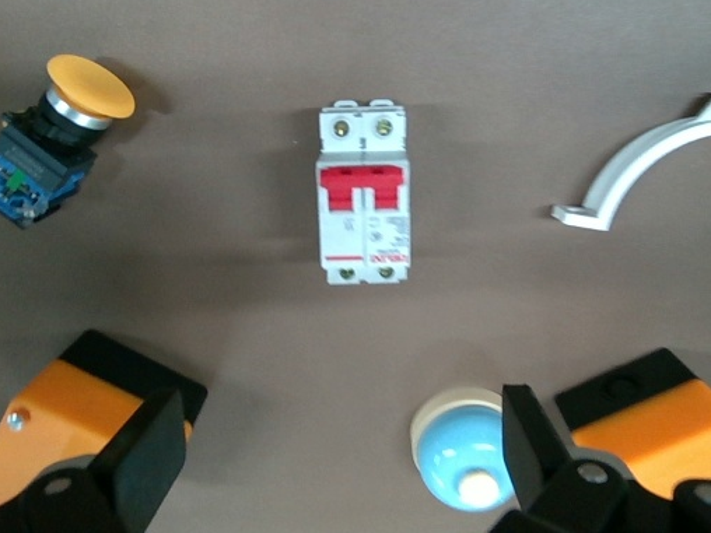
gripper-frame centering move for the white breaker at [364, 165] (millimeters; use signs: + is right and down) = (6, -67)
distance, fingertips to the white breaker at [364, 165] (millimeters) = 85
